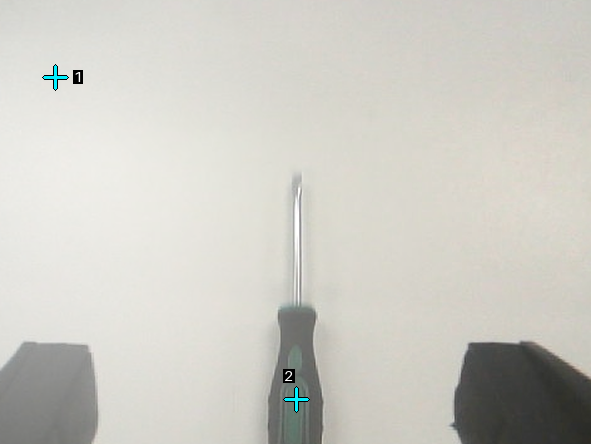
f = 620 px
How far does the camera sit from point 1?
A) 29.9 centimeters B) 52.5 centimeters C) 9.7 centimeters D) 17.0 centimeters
B) 52.5 centimeters
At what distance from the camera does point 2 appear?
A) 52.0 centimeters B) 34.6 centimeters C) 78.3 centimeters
B) 34.6 centimeters
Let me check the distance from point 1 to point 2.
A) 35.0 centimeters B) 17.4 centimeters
A) 35.0 centimeters
